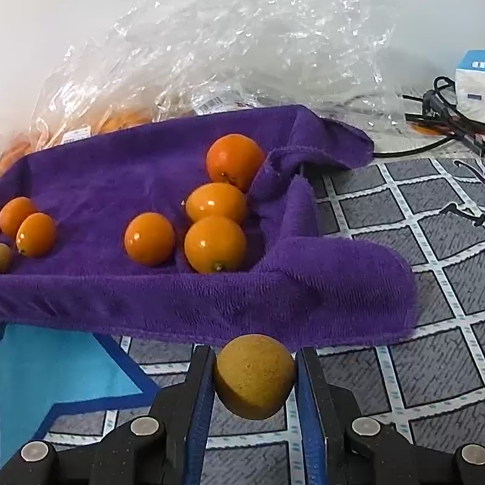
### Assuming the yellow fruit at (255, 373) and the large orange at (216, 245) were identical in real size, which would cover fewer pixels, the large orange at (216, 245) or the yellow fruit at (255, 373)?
the large orange

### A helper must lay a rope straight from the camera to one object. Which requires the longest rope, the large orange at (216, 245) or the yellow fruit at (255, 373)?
the large orange

